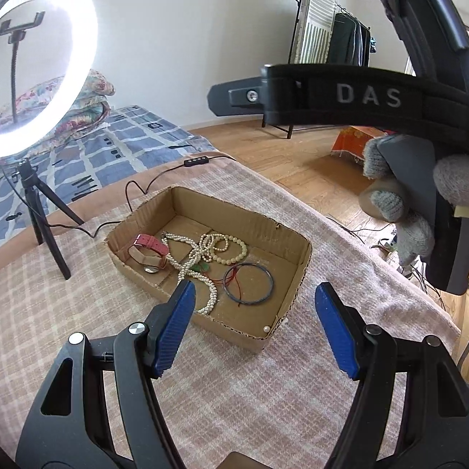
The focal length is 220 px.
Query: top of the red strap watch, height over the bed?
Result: Its top is 6.1 cm up.
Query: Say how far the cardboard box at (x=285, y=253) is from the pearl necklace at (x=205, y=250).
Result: I'd say 12.3 cm.
